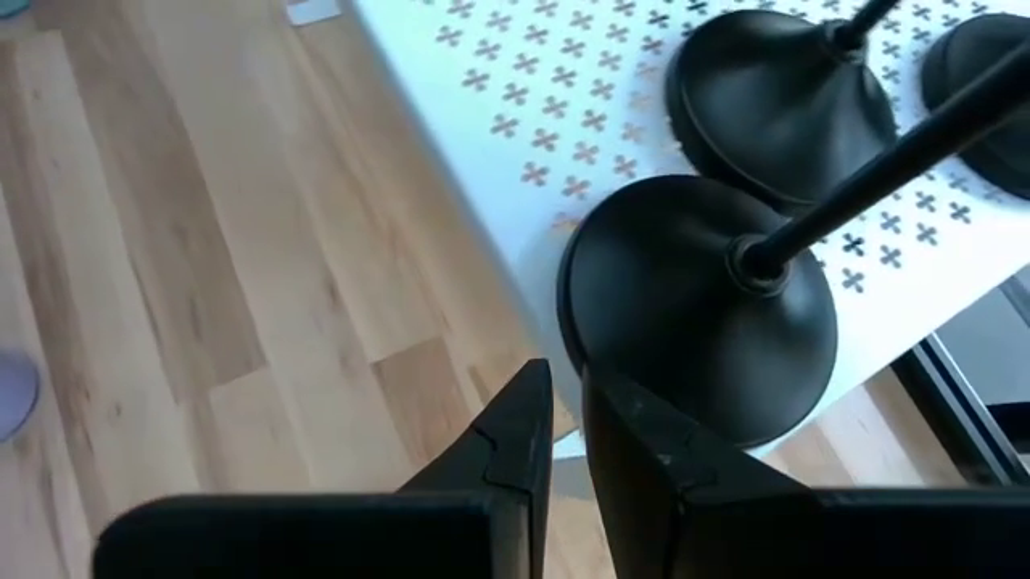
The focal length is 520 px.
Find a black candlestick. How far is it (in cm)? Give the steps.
Position in the image: (778, 103)
Edge pixels: (667, 106), (889, 106)
Size in the image = 889 - 667 = 222 px
Physical size ≈ 6.5 cm
Depth = focal length * physical size / size in the image = 520 * 6.5 / 222 = 15.2 cm
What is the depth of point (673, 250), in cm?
11.7
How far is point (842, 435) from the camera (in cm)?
29.2
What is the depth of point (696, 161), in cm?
14.0
